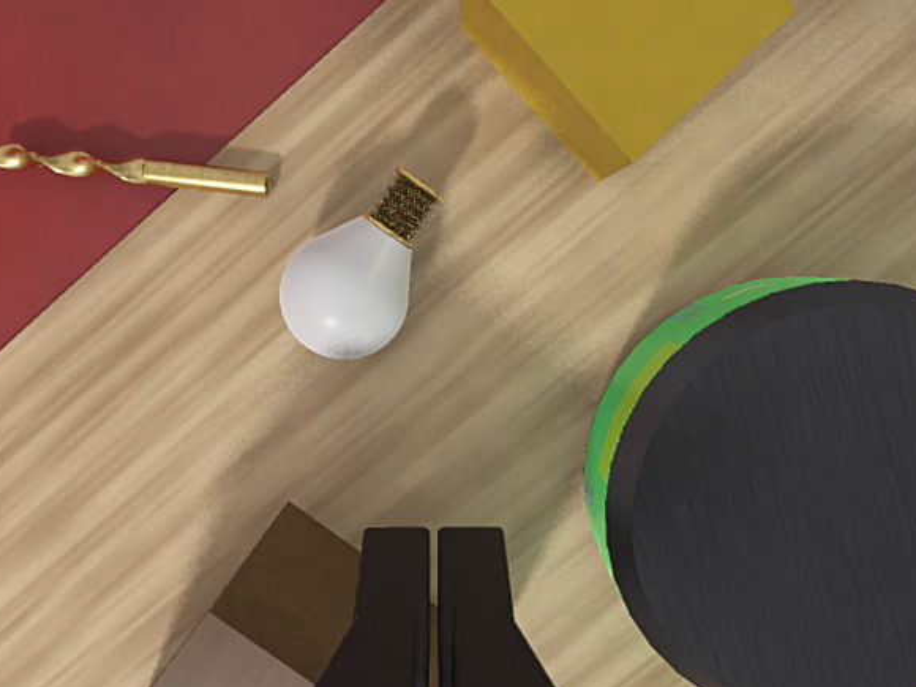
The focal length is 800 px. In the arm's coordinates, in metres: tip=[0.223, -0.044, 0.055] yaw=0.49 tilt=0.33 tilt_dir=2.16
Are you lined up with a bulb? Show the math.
Bulb: at (357, 275)
Where the gripper would land: (443, 447)
Error right in the image ≈ -0.015 m
Error up in the image ≈ 0.038 m
Image right, in the arm's axes = (cos(yaw), sin(yaw)) = (cos(0.49), sin(0.49)) = (0.882, 0.471)
Image up, in the arm's axes = (-sin(yaw), cos(yaw)) = (-0.471, 0.882)
Move = error right × image right + error up × image up = -0.015 × (0.882, 0.471) + 0.038 × (-0.471, 0.882) = (-0.031, 0.026) m
New position = tip + move = (0.223, -0.044) + (-0.031, 0.026) = (0.192, -0.018) m
Distance to move = √((-0.031)² + 0.026²) = 0.040 m
Lined up (within 0.02 m)? 0.040 ≥ 0.02, so no
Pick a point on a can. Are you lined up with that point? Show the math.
Can: at (790, 495)
Where the gripper would land: (443, 447)
Error right in the image ≈ 0.063 m
Error up in the image ≈ -0.001 m
Image right, in the arm's axes = (cos(yaw), sin(yaw)) = (cos(0.49), sin(0.49)) = (0.882, 0.471)
Image up, in the arm's axes = (-sin(yaw), cos(yaw)) = (-0.471, 0.882)
Move = error right × image right + error up × image up = 0.063 × (0.882, 0.471) + (-0.001) × (-0.471, 0.882) = (0.056, 0.029) m
New position = tip + move = (0.223, -0.044) + (0.056, 0.029) = (0.279, -0.015) m
Distance to move = √(0.056² + 0.029²) = 0.063 m
Lined up (within 0.02 m)? 0.063 ≥ 0.02, so no
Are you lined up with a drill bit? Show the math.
Drill bit: at (139, 171)
Where the gripper would land: (443, 447)
Error right in the image ≈ -0.062 m
Error up in the image ≈ 0.059 m
Image right, in the arm's axes = (cos(yaw), sin(yaw)) = (cos(0.49), sin(0.49)) = (0.882, 0.471)
Image up, in the arm's axes = (-sin(yaw), cos(yaw)) = (-0.471, 0.882)
Move = error right × image right + error up × image up = -0.062 × (0.882, 0.471) + 0.059 × (-0.471, 0.882) = (-0.082, 0.023) m
New position = tip + move = (0.223, -0.044) + (-0.082, 0.023) = (0.141, -0.021) m
Distance to move = √((-0.082)² + 0.023²) = 0.085 m
Lined up (within 0.02 m)? 0.085 ≥ 0.02, so no
